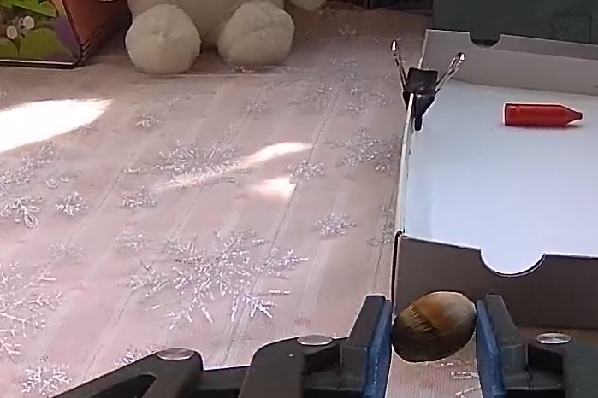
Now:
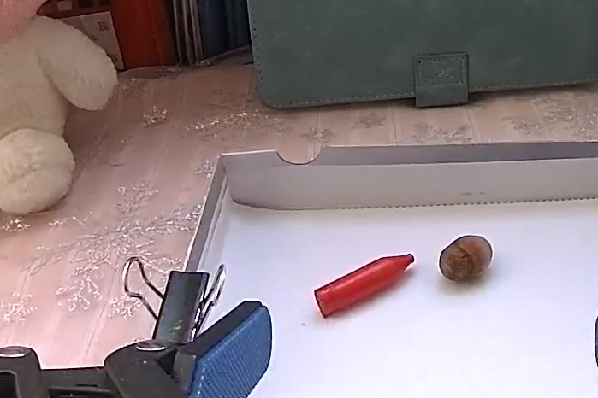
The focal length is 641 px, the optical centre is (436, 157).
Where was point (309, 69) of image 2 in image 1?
[476, 9]
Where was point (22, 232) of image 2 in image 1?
[247, 74]
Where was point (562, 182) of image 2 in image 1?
out of view
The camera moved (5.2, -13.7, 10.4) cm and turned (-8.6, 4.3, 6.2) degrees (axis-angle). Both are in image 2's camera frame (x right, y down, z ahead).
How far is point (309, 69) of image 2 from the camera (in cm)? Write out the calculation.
Same point in image 1: (476, 9)
Lens distortion: small
Corrected for the turn = (476, 9) rotated by (8.6, -4.3, -6.2) degrees = (406, -97)
Disparity in y = -97 - 69 = -166 px
Pixels from centre = -97 - 157 = -254 px
Depth = (focal length * move down - pixels from centre * move ahead) / disparity = (641 * (-13.7) - (-254) * 10.4) / (-166) = (-8781.7 - (-2641.6)) / (-166) = -6140.1 / (-166) = 37.0 cm
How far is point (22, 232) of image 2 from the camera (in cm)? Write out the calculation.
Same point in image 1: (247, 74)
Lens distortion: too large to triangulate
Estimated depth ≈ 27.6 cm
